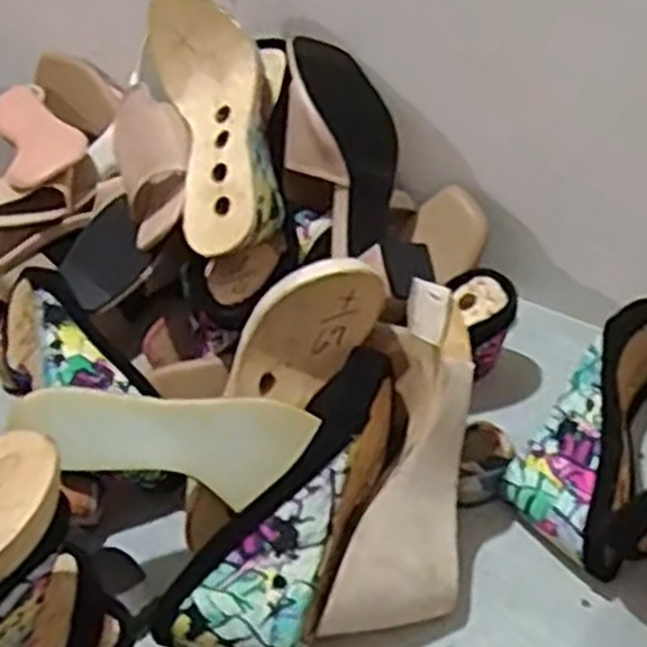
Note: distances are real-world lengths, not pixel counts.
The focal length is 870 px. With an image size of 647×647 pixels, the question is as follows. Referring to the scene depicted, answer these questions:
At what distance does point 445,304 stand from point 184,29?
1.015ft

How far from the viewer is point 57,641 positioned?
46.8 cm

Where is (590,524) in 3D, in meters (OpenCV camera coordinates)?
(0.173, 0.130, 0.563)

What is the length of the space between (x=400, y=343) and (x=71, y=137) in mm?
449

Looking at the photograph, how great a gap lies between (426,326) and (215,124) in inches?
9.29

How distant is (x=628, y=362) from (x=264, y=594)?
0.322 m

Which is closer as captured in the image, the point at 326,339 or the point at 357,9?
the point at 326,339

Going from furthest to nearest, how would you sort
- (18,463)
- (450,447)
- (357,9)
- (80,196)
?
(80,196) > (357,9) > (450,447) > (18,463)

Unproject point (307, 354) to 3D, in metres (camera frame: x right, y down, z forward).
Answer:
(-0.012, 0.023, 0.635)

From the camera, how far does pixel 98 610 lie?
1.574ft

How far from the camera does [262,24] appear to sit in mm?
757

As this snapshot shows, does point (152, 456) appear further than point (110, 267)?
No

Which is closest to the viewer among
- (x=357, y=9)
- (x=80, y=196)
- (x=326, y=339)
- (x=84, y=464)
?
(x=84, y=464)

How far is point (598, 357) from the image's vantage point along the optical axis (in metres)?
0.638

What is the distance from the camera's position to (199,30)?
0.683 m

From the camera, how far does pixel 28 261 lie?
0.771 meters

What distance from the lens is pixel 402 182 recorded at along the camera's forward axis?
0.763m

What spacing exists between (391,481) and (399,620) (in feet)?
0.289

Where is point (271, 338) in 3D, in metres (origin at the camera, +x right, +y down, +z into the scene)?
(-0.037, 0.011, 0.618)

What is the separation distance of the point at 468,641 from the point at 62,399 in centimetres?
30.2

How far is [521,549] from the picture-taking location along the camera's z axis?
1.984 feet

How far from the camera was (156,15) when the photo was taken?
689mm
